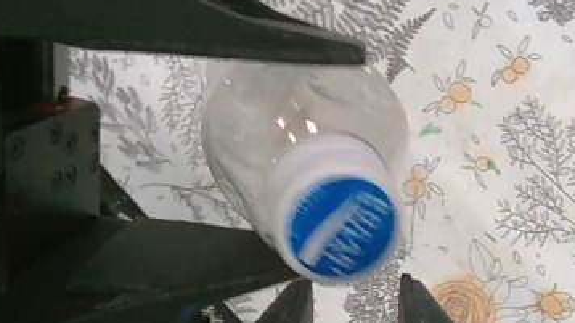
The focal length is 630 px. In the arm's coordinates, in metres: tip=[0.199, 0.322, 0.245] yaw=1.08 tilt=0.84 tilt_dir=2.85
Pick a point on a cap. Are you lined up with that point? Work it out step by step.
Cap: at (334, 222)
Going straight down, the gripper lands at: (446, 224)
Gap right in the image ~ -0.003 m
Gap up in the image ~ 0.018 m
Image right, in the arm's axes = (cos(yaw), sin(yaw)) = (cos(1.08), sin(1.08)) = (0.471, 0.882)
Image up, in the arm's axes = (-sin(yaw), cos(yaw)) = (-0.882, 0.471)
Move = gap right * image right + gap up * image up = -0.003 * (0.471, 0.882) + 0.018 * (-0.882, 0.471) = (-0.017, 0.006) m
Target = tip + move = (0.199, 0.322) + (-0.017, 0.006) = (0.182, 0.328) m
Length of the move = sqrt((-0.017)**2 + 0.006**2) = 0.018 m
Lined up (within 0.02 m)? 0.018 < 0.02, so yes
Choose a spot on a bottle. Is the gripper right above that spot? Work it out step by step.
Bottle: at (305, 142)
Going straight down, the gripper lands at: (446, 224)
Gap right in the image ~ -0.011 m
Gap up in the image ~ 0.036 m
Image right, in the arm's axes = (cos(yaw), sin(yaw)) = (cos(1.08), sin(1.08)) = (0.471, 0.882)
Image up, in the arm's axes = (-sin(yaw), cos(yaw)) = (-0.882, 0.471)
Move = gap right * image right + gap up * image up = -0.011 * (0.471, 0.882) + 0.036 * (-0.882, 0.471) = (-0.037, 0.007) m
Target = tip + move = (0.199, 0.322) + (-0.037, 0.007) = (0.162, 0.329) m
Length of the move = sqrt((-0.037)**2 + 0.007**2) = 0.038 m
Lined up (within 0.02 m)? 0.038 >= 0.02, so no
